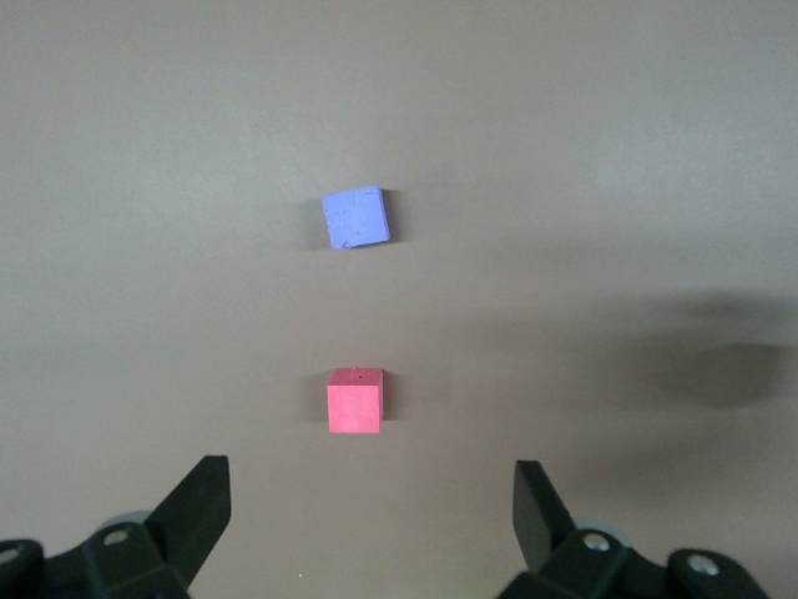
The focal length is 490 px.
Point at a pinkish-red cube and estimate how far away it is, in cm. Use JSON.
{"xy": [355, 399], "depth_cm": 56.0}
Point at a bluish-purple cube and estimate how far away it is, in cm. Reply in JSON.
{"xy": [355, 219], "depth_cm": 52.1}
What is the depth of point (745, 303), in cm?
58.7
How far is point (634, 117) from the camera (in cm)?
55.1
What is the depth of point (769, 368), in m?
0.602
